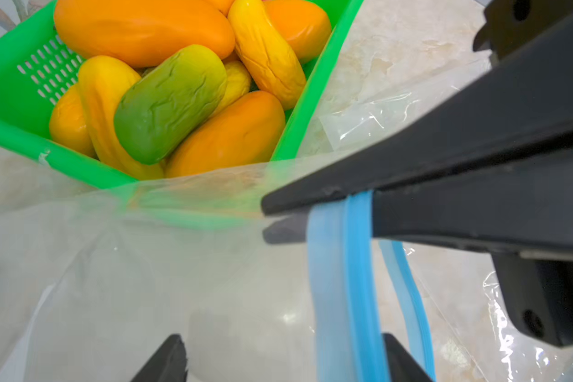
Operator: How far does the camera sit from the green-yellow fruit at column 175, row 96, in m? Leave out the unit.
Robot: 0.237
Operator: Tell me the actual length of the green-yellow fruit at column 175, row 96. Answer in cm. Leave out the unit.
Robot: 10.8
